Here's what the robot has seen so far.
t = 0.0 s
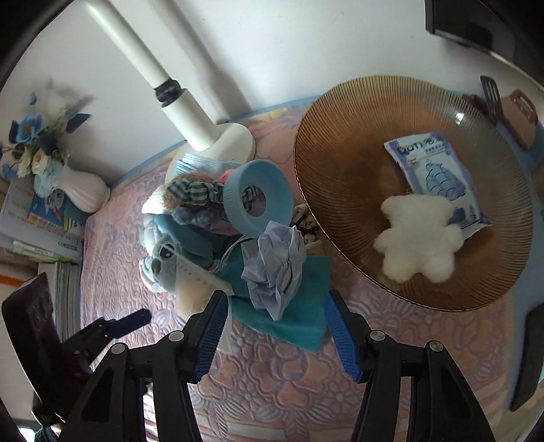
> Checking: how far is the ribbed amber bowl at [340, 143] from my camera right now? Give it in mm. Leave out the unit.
211
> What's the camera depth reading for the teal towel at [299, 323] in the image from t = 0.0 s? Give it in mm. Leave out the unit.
172
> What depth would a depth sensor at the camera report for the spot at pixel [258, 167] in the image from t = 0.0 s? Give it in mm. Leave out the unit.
165
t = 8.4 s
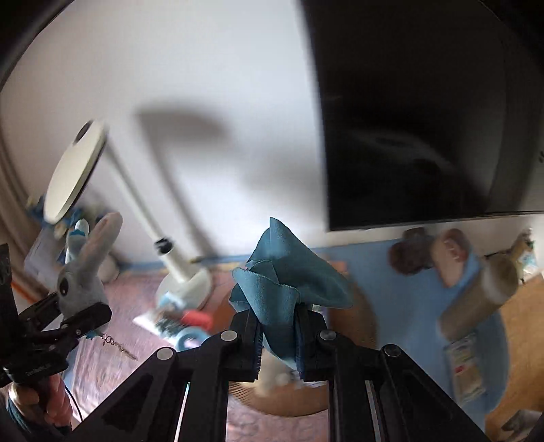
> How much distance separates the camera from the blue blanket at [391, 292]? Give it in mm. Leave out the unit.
371
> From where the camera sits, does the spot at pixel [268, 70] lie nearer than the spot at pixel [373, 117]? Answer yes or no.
no
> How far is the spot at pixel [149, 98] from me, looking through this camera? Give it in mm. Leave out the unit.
254
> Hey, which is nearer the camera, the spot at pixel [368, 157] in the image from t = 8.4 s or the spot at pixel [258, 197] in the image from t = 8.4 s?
spot at pixel [368, 157] in the image from t = 8.4 s
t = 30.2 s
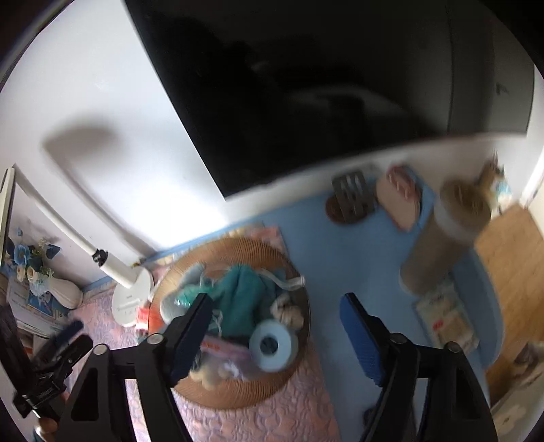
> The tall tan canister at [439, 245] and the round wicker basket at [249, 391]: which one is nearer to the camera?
tall tan canister
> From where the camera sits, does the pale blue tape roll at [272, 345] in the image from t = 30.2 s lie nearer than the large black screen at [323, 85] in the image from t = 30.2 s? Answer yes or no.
no
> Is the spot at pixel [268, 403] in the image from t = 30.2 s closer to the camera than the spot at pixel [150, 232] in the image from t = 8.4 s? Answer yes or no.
yes
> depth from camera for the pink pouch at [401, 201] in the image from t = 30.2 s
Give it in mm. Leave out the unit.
323
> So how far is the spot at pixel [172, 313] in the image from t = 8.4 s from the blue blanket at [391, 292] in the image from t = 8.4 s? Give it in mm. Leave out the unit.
433
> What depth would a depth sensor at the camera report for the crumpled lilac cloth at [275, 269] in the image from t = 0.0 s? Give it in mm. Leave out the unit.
139
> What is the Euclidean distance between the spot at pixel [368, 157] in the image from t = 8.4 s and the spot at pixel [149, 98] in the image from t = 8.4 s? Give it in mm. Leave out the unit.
355
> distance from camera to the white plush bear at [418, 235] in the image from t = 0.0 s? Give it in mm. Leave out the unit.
142
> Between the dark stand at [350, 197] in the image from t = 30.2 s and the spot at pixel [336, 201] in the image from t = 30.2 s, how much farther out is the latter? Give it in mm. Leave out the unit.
61
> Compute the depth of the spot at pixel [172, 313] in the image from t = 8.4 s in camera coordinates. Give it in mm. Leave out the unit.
349
